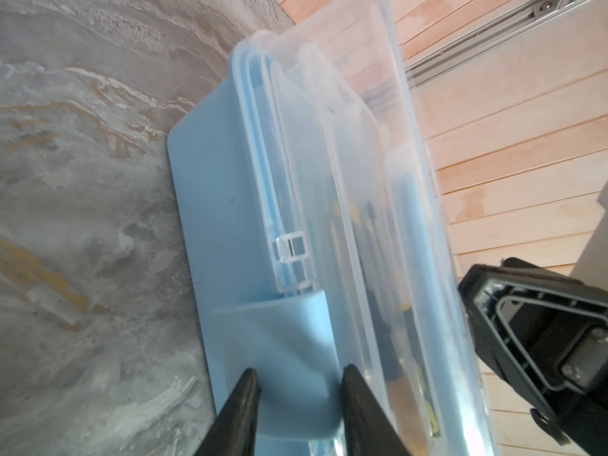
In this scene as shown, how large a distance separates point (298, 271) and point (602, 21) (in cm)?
74.4

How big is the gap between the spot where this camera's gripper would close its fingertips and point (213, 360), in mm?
68

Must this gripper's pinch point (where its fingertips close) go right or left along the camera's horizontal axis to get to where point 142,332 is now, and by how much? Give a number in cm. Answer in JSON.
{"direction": "left", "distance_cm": 7.5}

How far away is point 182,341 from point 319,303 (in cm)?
9.1

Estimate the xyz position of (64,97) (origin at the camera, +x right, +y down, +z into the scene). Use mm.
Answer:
(-109, -55, 115)

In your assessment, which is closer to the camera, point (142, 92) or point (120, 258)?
point (120, 258)

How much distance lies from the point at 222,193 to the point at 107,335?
76 mm

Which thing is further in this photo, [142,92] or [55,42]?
[142,92]

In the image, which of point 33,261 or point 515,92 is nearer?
point 33,261

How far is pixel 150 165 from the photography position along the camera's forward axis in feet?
0.47

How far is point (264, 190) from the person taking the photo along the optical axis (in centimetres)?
10.2

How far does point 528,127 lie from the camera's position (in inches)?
20.87

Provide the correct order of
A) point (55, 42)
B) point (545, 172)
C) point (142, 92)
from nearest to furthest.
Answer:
point (55, 42) < point (142, 92) < point (545, 172)

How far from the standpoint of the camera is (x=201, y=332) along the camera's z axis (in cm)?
14.5

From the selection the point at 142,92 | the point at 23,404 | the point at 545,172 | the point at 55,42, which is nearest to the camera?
the point at 23,404

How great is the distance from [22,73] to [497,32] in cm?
72.1

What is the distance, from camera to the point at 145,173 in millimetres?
139

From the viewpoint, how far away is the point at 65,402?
0.306 feet

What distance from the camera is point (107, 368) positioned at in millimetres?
106

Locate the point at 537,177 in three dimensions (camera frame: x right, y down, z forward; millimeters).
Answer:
(471, -95, 526)

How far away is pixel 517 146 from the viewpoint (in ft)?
1.77

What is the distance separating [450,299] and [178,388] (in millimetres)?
134

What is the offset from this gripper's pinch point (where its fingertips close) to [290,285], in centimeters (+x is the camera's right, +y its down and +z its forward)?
(-0.3, -3.3, 0.3)

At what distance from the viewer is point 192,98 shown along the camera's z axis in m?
0.18

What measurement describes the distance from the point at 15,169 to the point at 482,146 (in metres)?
0.70

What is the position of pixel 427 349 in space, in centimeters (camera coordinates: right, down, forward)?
(4.5, 4.1, 9.2)

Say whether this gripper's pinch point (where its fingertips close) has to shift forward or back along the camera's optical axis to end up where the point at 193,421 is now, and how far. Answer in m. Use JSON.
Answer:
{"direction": "forward", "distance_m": 0.038}
